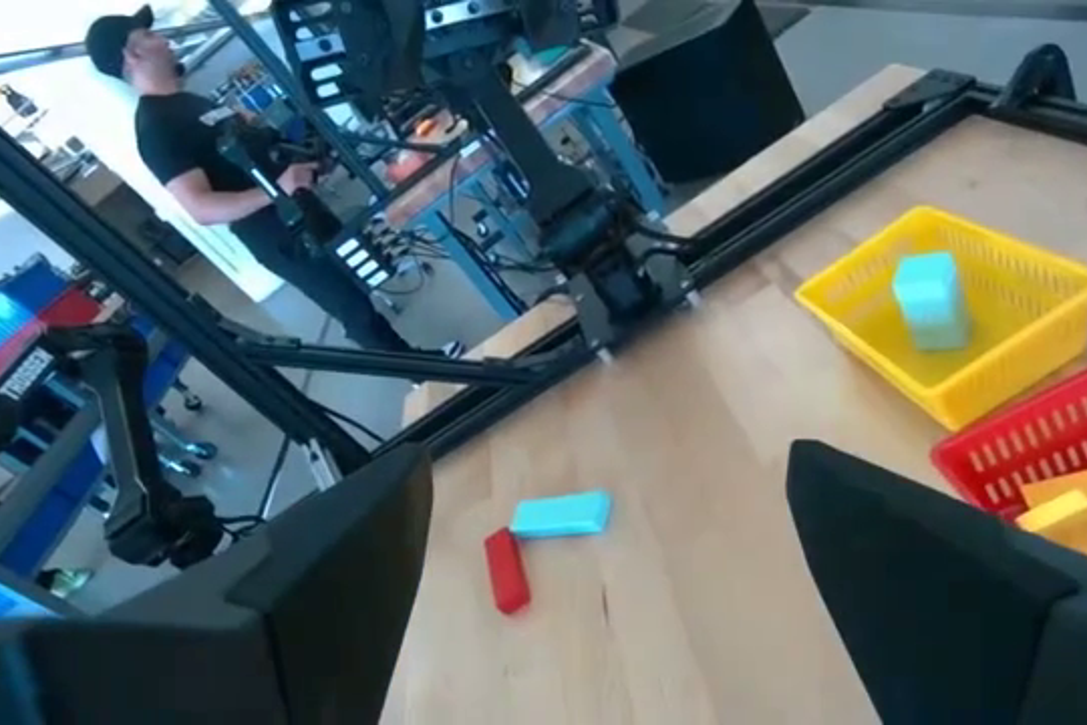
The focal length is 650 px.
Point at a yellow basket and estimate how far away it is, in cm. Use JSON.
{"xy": [1029, 288], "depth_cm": 39.5}
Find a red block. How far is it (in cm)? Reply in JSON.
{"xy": [510, 585], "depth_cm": 51.1}
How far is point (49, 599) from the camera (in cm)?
275.3
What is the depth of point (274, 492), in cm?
305.0
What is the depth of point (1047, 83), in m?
0.541
